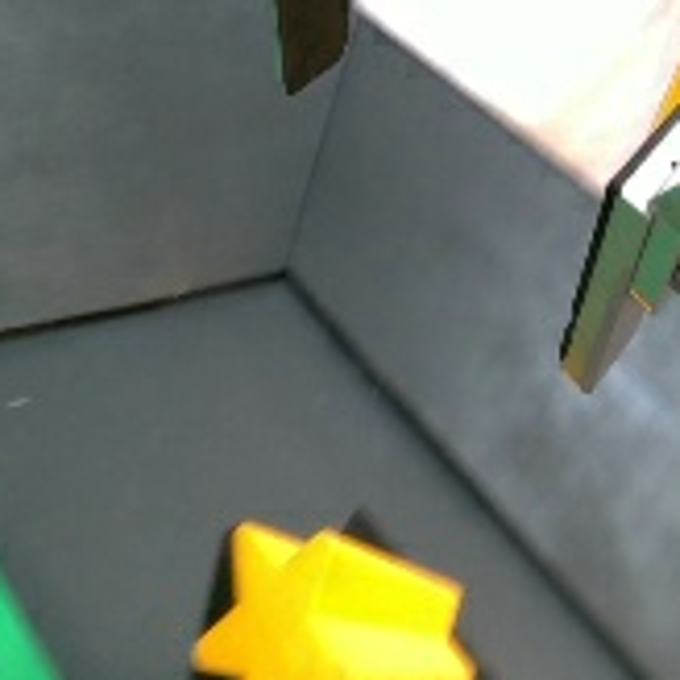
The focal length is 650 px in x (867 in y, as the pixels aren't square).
Q1. Does pixel (x=6, y=255) lie beyond 20 centimeters of the camera? Reply YES or NO.
A1. YES

Q2. farther from camera: pixel (x=561, y=561) than pixel (x=288, y=557)? Reply YES or NO.
A2. YES

Q3. What depth does the camera see pixel (x=51, y=300) at in centimeters? Tell me briefly.
A3. Close to 43.2 centimeters.

